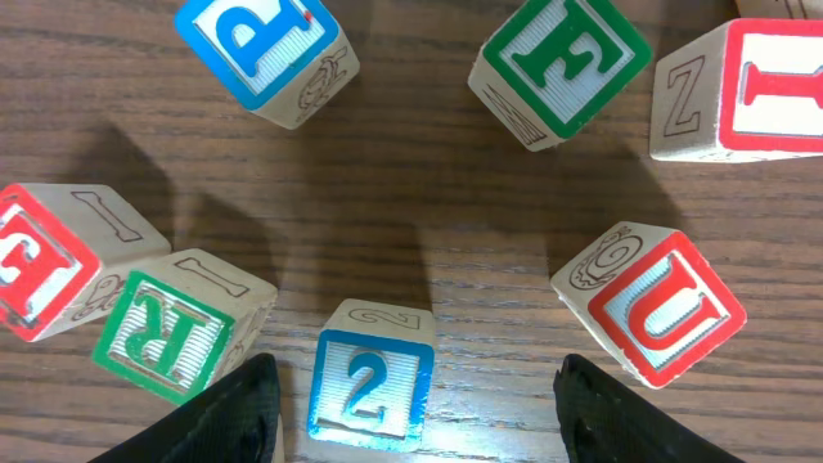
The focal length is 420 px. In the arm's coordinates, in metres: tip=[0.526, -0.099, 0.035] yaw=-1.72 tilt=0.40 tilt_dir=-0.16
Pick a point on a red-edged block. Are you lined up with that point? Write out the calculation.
Red-edged block: at (75, 238)
Spot straight below the gripper: (410, 366)
Gap right in the picture ≈ -0.083 m
Gap up in the picture ≈ 0.031 m
Picture right, in the arm's axes = (cos(yaw), sin(yaw)) = (cos(-1.72), sin(-1.72)) = (-0.149, -0.989)
Picture up, in the arm's axes = (-sin(yaw), cos(yaw)) = (0.989, -0.149)
Move = gap right * picture right + gap up * picture up = -0.083 * (-0.149, -0.989) + 0.031 * (0.989, -0.149) = (0.043, 0.077) m
Target = tip + move = (0.526, -0.099) + (0.043, 0.077) = (0.569, -0.022) m
Length of the move = sqrt(0.043^2 + 0.077^2) = 0.088 m
Lined up (within 0.02 m)? 0.088 >= 0.02, so no
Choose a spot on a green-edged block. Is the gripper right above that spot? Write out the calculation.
Green-edged block: at (163, 340)
Spot straight below the gripper: (410, 366)
Gap right in the picture ≈ -0.062 m
Gap up in the picture ≈ 0.006 m
Picture right, in the arm's axes = (cos(yaw), sin(yaw)) = (cos(-1.72), sin(-1.72)) = (-0.149, -0.989)
Picture up, in the arm's axes = (-sin(yaw), cos(yaw)) = (0.989, -0.149)
Move = gap right * picture right + gap up * picture up = -0.062 * (-0.149, -0.989) + 0.006 * (0.989, -0.149) = (0.015, 0.060) m
Target = tip + move = (0.526, -0.099) + (0.015, 0.060) = (0.541, -0.039) m
Length of the move = sqrt(0.015^2 + 0.060^2) = 0.062 m
Lined up (within 0.02 m)? 0.062 >= 0.02, so no
